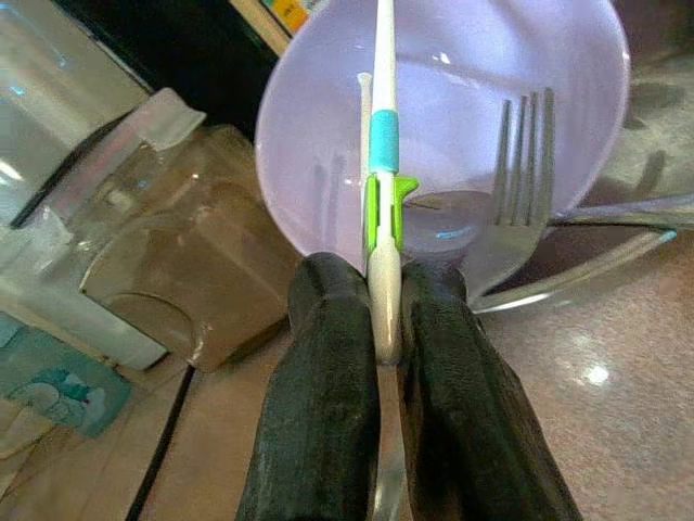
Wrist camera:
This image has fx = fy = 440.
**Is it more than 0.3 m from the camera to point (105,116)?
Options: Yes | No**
No

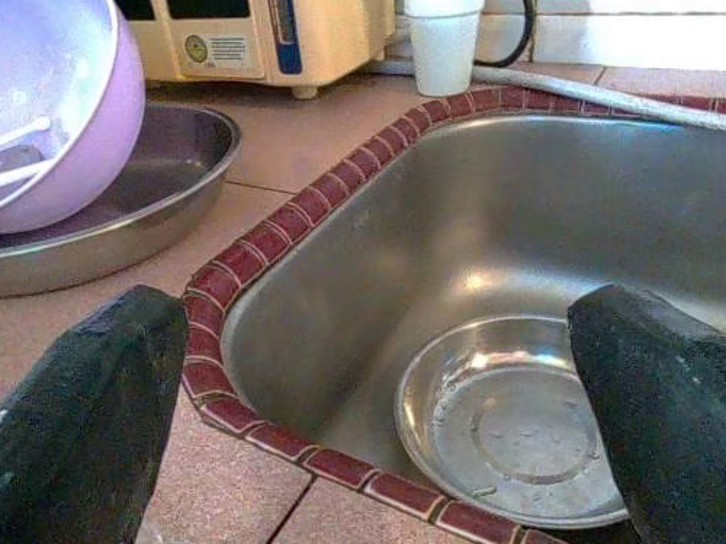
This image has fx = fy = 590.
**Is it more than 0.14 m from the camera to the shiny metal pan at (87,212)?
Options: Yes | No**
Yes

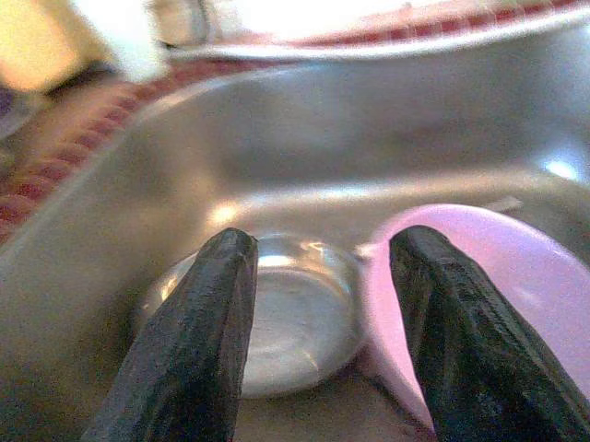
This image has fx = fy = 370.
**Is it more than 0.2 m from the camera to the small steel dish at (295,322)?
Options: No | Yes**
Yes

